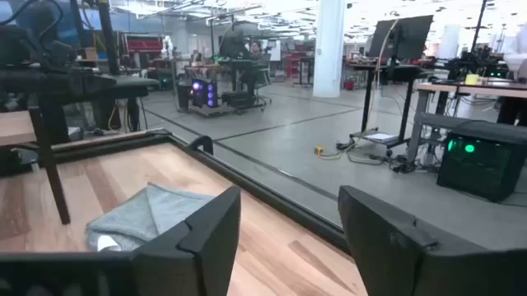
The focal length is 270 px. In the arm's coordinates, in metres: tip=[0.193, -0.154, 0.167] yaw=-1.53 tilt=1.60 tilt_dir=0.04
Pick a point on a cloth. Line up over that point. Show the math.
Cloth: at (147, 215)
Where the gripper would land: below the picture
Gap right in the picture ≈ -0.180 m
Gap up in the picture ≈ 0.257 m
Picture right, in the arm's axes = (cos(yaw), sin(yaw)) = (cos(-1.53), sin(-1.53)) = (0.041, -0.999)
Picture up, in the arm's axes = (-sin(yaw), cos(yaw)) = (0.999, 0.041)
Move = gap right × picture right + gap up × picture up = -0.180 × (0.041, -0.999) + 0.257 × (0.999, 0.041) = (0.249, 0.190) m
Target = tip + move = (0.193, -0.154) + (0.249, 0.190) = (0.442, 0.036) m
Distance to move = √(0.249² + 0.190²) = 0.313 m
Lined up before moving (within 0.02 m)? 0.313 ≥ 0.02, so no
